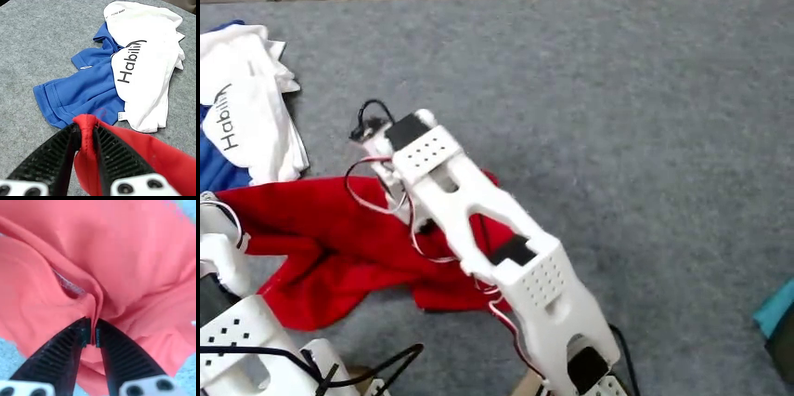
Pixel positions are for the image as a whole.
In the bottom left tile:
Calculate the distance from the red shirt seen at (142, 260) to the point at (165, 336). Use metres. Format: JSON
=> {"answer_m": 0.063}
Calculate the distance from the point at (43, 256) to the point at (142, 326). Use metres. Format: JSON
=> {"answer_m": 0.081}
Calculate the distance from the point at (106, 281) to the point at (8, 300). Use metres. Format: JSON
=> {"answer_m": 0.073}
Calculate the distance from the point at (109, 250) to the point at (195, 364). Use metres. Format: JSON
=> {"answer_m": 0.137}
